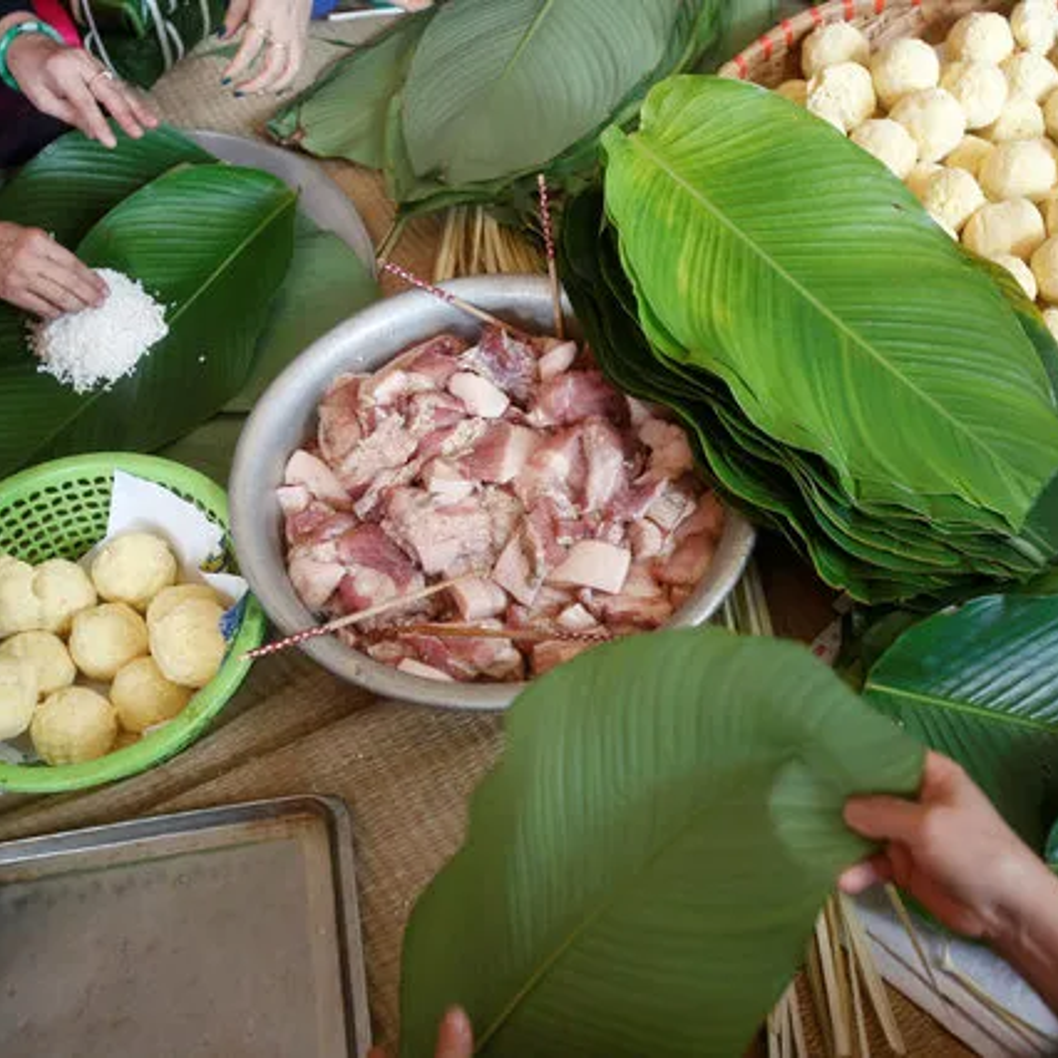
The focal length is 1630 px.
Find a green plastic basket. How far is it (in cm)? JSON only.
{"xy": [68, 535], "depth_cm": 123.2}
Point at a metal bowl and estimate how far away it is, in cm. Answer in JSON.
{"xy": [299, 425], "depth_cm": 120.5}
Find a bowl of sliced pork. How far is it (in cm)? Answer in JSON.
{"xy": [473, 500], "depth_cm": 116.9}
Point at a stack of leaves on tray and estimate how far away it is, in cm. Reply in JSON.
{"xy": [130, 224], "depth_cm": 132.6}
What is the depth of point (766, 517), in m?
1.117
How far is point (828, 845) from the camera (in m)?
0.797
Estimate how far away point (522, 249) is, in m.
1.403
